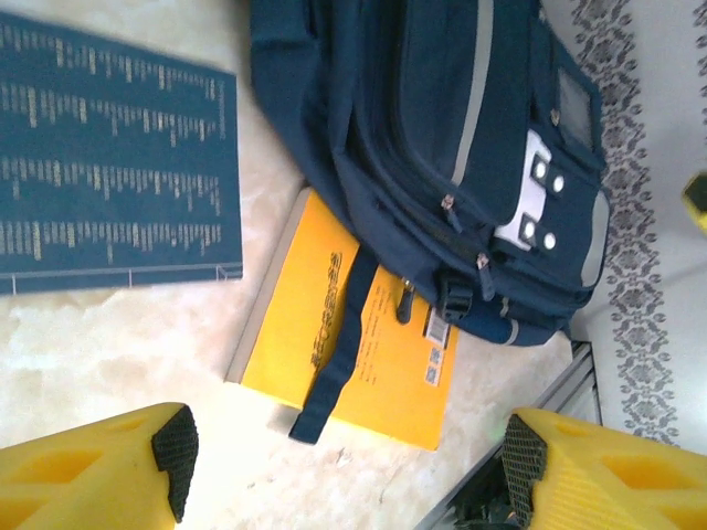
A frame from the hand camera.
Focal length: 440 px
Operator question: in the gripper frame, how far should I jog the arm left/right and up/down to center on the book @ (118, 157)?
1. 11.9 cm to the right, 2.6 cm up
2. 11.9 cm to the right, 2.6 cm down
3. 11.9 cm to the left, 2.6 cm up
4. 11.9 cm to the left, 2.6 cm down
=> 3
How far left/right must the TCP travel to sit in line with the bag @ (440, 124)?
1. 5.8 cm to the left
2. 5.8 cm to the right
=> 2
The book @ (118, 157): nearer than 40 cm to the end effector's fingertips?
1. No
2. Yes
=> 2
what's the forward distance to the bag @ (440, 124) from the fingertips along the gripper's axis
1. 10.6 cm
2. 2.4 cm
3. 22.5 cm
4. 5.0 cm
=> 3
